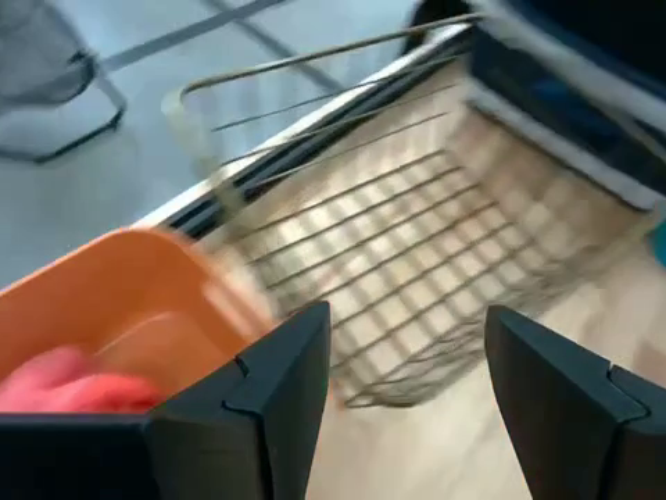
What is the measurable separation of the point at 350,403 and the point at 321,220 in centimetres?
15.4

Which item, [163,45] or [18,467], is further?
[163,45]

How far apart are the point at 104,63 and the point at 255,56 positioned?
0.573 m

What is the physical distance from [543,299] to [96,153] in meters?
1.528

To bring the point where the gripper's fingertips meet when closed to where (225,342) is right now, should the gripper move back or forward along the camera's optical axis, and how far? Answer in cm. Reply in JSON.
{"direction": "forward", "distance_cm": 18.0}

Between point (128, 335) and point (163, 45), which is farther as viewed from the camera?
point (163, 45)

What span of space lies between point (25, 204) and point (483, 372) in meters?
1.470

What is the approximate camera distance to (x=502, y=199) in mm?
428

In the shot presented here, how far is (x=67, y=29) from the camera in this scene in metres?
1.226

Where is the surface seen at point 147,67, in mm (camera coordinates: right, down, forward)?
(-708, -702, 1789)

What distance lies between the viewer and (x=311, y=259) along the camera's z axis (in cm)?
36.3

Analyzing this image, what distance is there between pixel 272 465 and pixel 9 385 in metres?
0.241

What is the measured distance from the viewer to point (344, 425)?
297mm

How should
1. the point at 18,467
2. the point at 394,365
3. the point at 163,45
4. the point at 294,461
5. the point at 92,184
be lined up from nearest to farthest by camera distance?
the point at 18,467
the point at 294,461
the point at 394,365
the point at 92,184
the point at 163,45

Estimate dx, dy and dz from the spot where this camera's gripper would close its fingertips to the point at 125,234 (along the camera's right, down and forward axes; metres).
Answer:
(-0.134, -0.029, 0.152)

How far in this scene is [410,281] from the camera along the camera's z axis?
14.30 inches

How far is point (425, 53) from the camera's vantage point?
20.23 inches

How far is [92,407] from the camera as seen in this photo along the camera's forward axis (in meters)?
0.237

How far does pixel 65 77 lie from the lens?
1337mm

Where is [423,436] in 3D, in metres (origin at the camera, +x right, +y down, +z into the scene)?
(0.062, 0.127, 0.298)

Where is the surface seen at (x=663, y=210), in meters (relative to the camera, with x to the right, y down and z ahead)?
(0.330, -0.040, 0.419)

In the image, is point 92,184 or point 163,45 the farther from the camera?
point 163,45

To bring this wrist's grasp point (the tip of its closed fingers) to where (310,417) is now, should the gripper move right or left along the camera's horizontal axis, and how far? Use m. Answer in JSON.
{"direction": "left", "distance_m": 0.023}

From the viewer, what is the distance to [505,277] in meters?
0.377

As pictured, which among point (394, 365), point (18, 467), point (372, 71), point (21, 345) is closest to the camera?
point (18, 467)

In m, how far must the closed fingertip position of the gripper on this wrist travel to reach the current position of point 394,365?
0.224

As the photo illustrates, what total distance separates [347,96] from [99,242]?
28.9 cm
